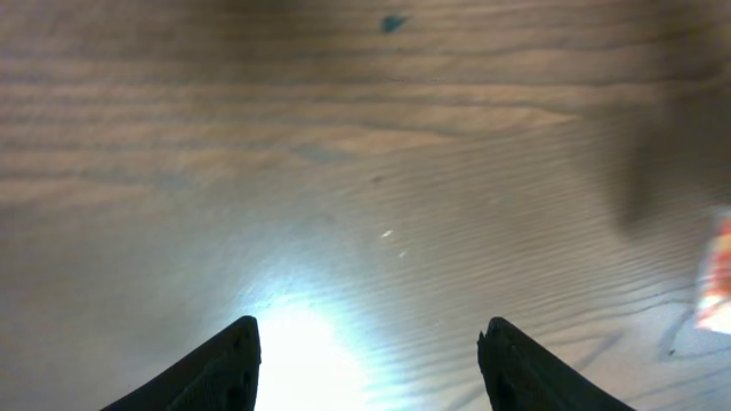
The remaining forward travel before the fingers are even with the red packet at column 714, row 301 is nineteen centimetres.
Laterally, the red packet lies away from the gripper tips by thirty-one centimetres to the right.
